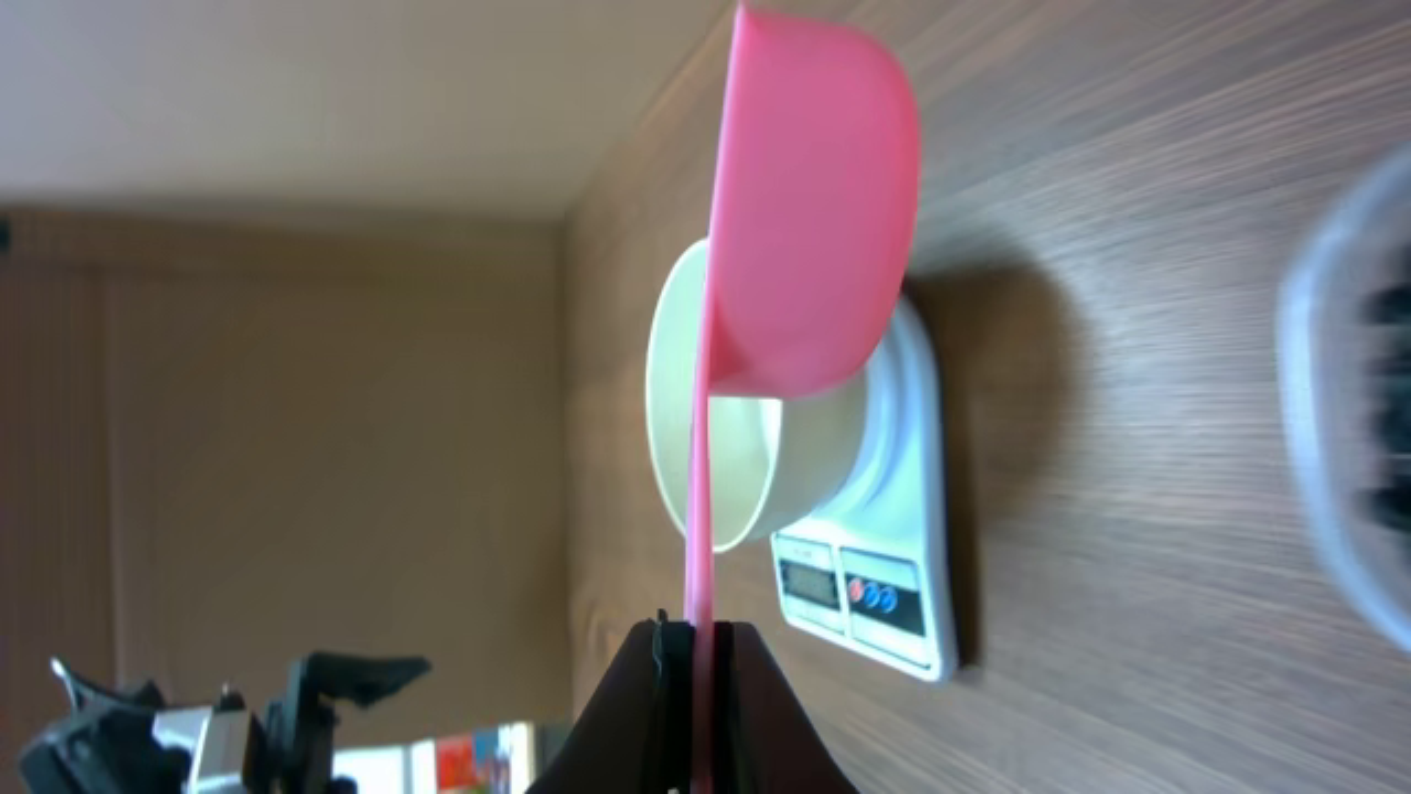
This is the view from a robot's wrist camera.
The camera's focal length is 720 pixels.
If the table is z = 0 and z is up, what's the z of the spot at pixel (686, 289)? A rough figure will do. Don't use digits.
nine centimetres

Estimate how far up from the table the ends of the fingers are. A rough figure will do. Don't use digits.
twenty-two centimetres

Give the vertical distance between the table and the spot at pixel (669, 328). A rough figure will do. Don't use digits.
ten centimetres

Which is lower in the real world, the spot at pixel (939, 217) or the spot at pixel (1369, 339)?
the spot at pixel (939, 217)

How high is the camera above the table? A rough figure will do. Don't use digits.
twenty-six centimetres

